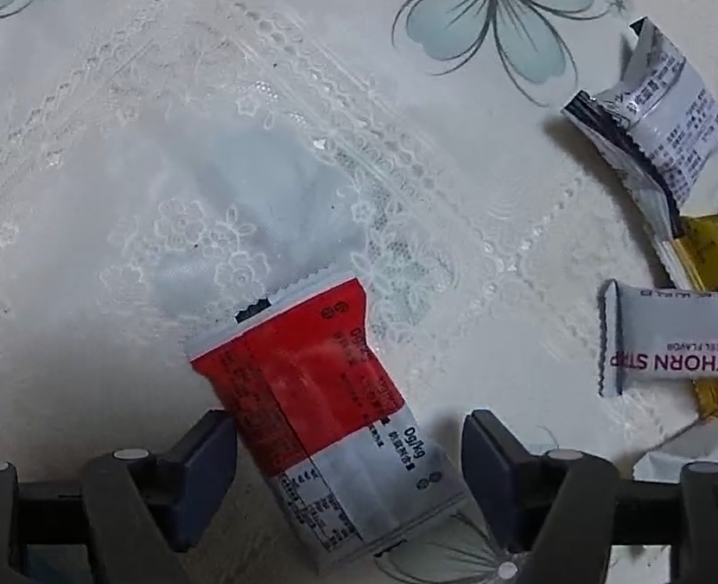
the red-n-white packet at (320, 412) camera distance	15 centimeters.
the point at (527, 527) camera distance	11 centimeters.
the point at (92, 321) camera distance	16 centimeters.
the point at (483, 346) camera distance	18 centimeters.
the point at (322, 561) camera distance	16 centimeters.
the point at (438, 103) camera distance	18 centimeters.
